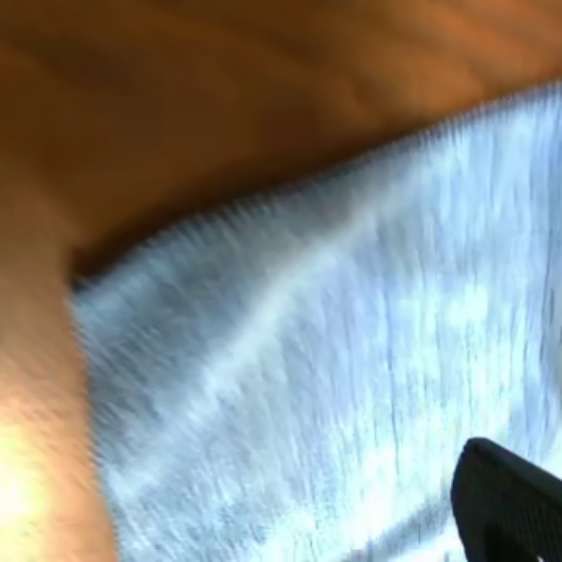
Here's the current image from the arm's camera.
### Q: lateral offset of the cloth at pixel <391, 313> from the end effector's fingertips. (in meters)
From here, 0.057 m to the right.

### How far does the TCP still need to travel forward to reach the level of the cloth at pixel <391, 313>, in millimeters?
73 mm along the approach axis.

